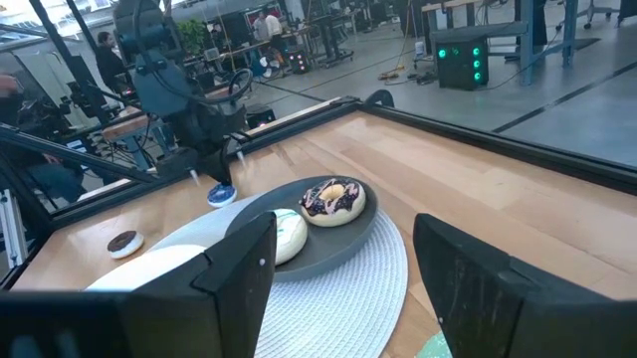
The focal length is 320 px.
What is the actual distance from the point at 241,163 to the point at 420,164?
1.245ft

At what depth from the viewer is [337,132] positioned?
698 millimetres

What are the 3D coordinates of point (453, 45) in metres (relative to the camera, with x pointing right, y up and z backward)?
(1.287, 1.260, -3.050)

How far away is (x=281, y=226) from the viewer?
35.5 cm

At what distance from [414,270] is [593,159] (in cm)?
25.0

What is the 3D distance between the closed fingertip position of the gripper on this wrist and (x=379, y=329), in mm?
170

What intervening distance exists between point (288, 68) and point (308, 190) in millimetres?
4041

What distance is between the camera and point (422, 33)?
3.769 metres

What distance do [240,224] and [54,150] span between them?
1.471 ft

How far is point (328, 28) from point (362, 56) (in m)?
0.580

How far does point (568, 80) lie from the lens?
2.606m

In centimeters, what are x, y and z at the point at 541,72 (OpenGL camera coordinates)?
(205.9, 97.1, -293.8)

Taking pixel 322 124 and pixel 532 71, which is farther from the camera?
pixel 532 71

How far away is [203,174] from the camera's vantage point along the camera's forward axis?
0.686 metres

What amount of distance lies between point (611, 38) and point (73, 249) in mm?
4633

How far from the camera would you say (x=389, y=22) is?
427.8 cm

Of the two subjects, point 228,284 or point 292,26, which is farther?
point 292,26

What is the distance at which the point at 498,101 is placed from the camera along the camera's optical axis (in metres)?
2.600

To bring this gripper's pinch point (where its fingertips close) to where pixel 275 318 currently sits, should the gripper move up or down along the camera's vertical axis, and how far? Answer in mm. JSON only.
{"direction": "down", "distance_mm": 106}

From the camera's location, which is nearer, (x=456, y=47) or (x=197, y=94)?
(x=197, y=94)

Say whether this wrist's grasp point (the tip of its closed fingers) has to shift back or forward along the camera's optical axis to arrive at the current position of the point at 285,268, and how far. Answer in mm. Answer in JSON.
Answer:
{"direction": "forward", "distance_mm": 225}

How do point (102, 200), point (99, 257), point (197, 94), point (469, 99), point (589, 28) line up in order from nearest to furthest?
point (197, 94) < point (99, 257) < point (102, 200) < point (469, 99) < point (589, 28)

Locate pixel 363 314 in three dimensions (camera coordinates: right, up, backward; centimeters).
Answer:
(3.7, -11.1, -26.1)

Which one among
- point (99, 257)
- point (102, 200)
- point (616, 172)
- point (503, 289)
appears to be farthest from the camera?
point (102, 200)

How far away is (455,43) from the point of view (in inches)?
119.20

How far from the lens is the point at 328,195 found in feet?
1.321

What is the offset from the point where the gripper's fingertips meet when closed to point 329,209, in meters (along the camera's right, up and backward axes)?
(0.004, -0.018, -0.269)
